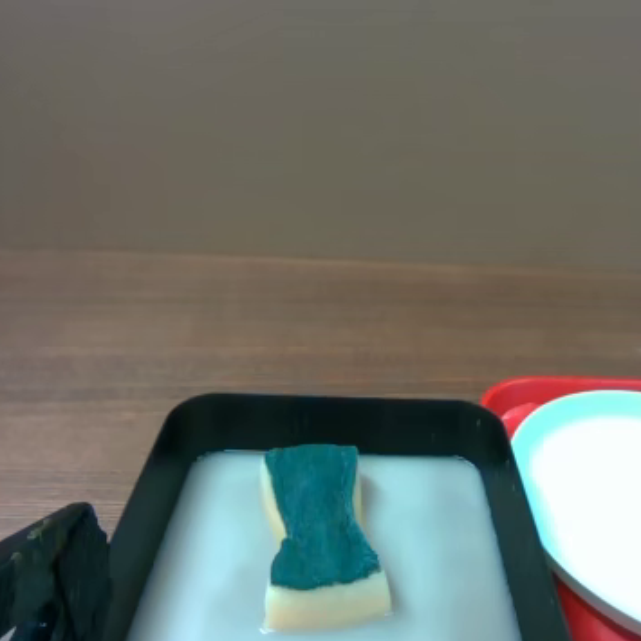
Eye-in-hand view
[request] Which side edge, right or left, could the glossy round plate near column 629, row 454 reach with the shorter sideways trip?
[reply] Right
[request] If you kept only the pixel columns with index below width / 2, would the part of the glossy round plate near column 629, row 454 still be visible?
[reply] No
